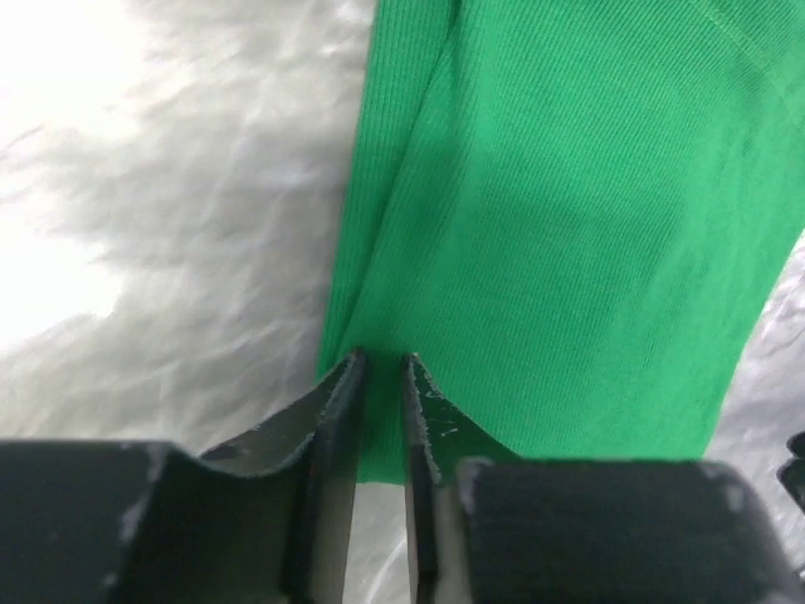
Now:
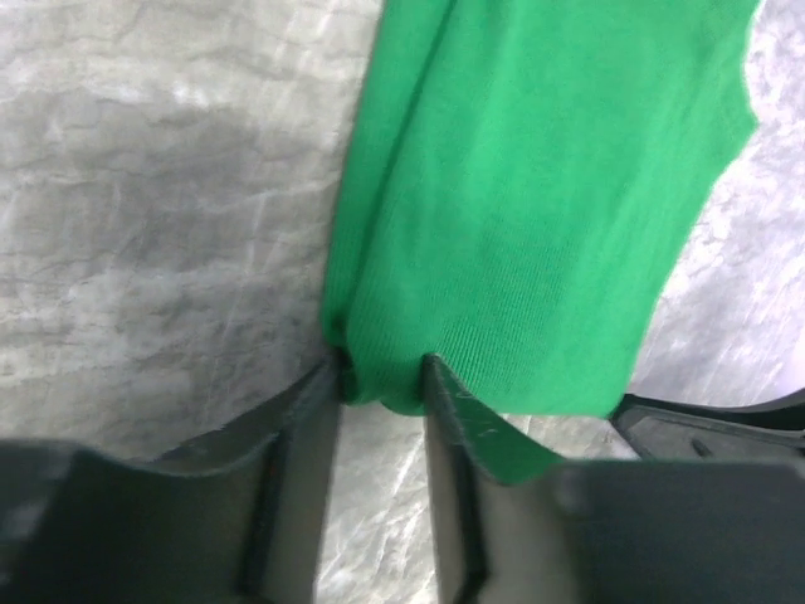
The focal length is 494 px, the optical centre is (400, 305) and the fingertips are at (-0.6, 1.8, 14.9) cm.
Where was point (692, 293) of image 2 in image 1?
[768, 375]
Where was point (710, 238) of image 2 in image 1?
[787, 312]
